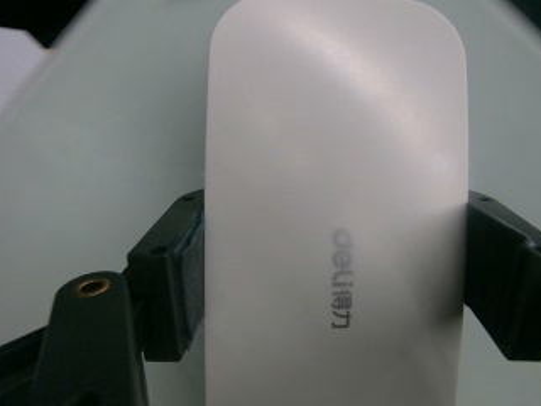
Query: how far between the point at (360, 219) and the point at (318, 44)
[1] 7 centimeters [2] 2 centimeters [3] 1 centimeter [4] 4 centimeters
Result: [4] 4 centimeters
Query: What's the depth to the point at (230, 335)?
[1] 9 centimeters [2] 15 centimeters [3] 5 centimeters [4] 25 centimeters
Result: [1] 9 centimeters
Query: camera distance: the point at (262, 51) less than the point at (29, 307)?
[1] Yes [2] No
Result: [1] Yes
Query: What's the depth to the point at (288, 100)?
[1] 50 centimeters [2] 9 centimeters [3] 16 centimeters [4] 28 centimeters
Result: [2] 9 centimeters
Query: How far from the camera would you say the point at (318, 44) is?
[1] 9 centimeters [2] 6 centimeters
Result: [1] 9 centimeters
